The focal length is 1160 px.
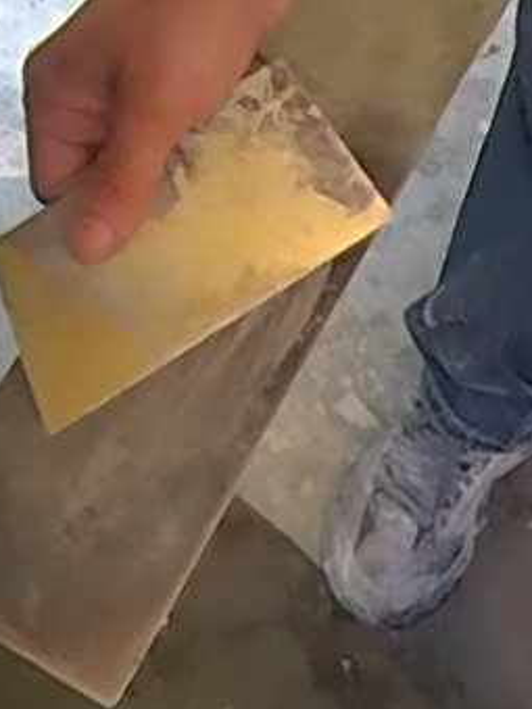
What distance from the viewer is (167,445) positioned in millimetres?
388

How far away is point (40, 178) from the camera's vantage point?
1.362 ft

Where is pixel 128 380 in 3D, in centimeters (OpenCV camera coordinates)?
(-4.8, 0.9, 39.9)

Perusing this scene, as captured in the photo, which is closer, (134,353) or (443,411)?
(134,353)

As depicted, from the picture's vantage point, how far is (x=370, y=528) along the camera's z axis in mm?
857

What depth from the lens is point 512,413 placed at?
2.718ft

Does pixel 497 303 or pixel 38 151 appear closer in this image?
pixel 38 151

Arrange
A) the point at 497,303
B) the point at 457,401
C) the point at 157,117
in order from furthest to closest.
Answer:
the point at 457,401 → the point at 497,303 → the point at 157,117

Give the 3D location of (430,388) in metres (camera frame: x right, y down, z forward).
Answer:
(0.120, 0.025, 0.862)

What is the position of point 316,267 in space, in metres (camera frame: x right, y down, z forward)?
(0.017, -0.030, 0.402)

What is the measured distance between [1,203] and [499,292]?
2.005ft

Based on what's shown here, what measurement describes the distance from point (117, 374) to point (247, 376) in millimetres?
46

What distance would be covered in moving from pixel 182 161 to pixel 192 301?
0.051 m

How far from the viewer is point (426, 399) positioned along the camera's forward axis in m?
0.862

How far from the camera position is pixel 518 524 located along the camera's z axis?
2.946ft

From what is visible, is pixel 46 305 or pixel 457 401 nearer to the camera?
pixel 46 305

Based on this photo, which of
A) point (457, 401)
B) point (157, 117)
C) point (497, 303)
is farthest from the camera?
point (457, 401)

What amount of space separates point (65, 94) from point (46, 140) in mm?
20

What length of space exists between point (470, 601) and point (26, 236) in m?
0.560

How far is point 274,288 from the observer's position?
15.81 inches

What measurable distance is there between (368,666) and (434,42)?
0.532m

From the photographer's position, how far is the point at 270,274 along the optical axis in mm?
403

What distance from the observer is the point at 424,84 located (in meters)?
0.425
